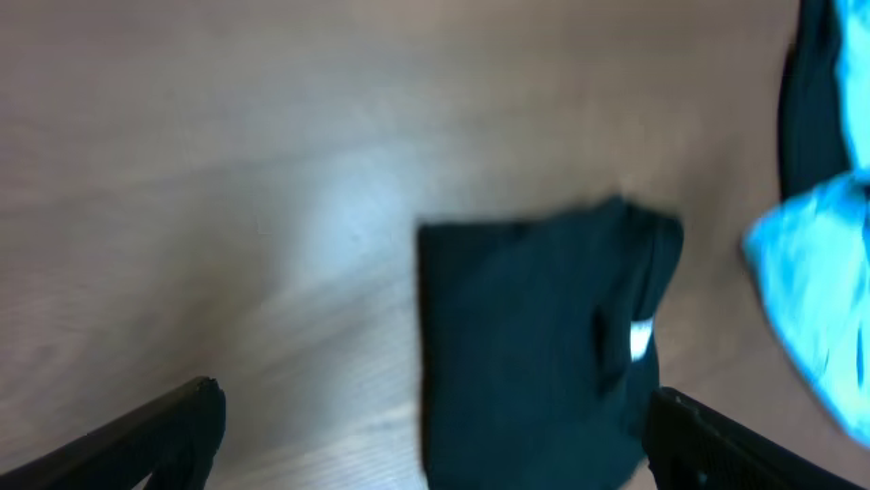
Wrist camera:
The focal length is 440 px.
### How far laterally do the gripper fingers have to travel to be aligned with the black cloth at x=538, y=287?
That's 8.8 centimetres to the right.

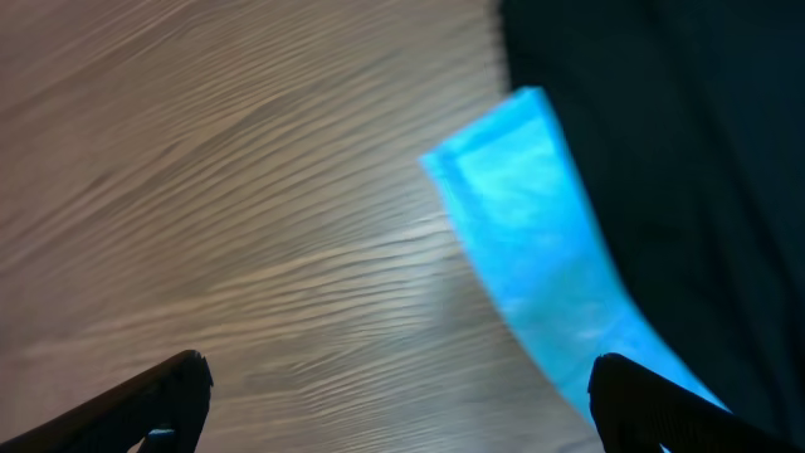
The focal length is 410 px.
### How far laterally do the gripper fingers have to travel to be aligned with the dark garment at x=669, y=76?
That's 15.2 centimetres to the right.

